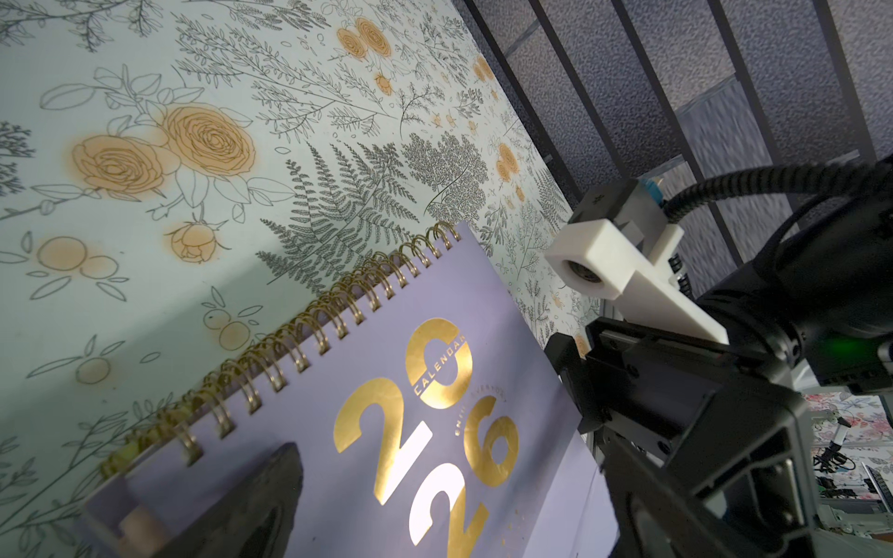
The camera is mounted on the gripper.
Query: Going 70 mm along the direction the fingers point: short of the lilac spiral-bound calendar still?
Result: no
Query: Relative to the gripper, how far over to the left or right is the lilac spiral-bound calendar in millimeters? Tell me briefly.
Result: Maybe 10 mm left.
